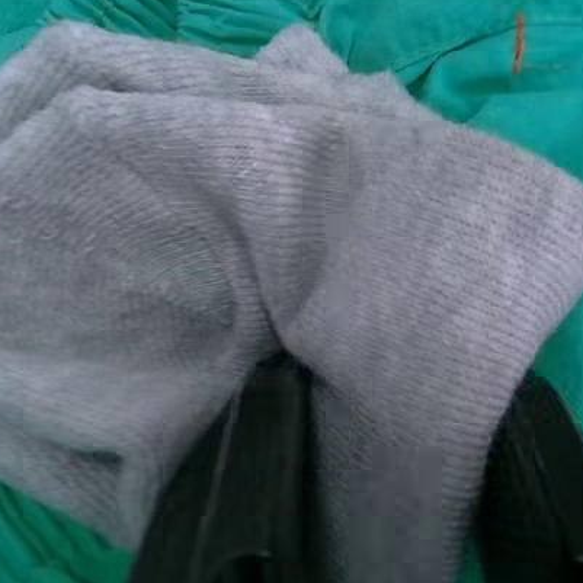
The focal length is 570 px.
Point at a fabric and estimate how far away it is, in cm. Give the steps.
Location: (137, 215)
Edges: (100, 528), (349, 74)
Apparent size = sqrt((349 - 100)**2 + (528 - 74)**2) = 518 px
Real size ~ 8.4 cm
Distance = focal length * real size / apparent size = 570 * 8.4 / 518 = 9.2 cm
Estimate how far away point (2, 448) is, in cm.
7.9
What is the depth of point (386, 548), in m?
0.072
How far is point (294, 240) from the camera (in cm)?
8.3
